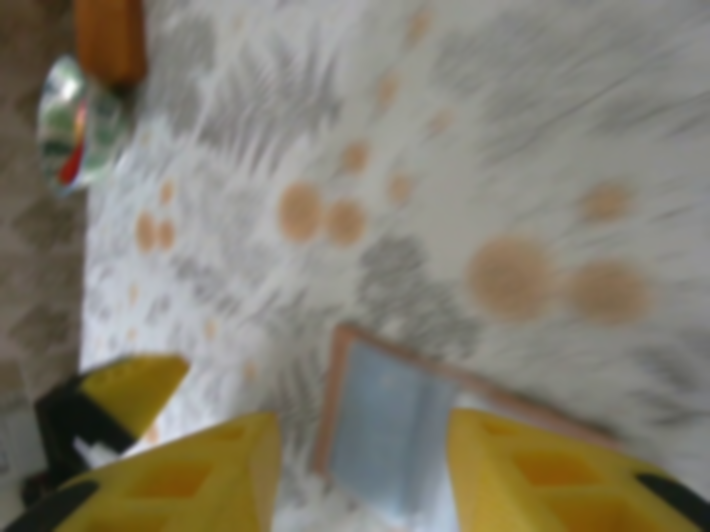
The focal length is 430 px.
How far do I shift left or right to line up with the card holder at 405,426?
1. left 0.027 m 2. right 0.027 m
2
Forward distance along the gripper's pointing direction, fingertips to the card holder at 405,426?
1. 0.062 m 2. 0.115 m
2
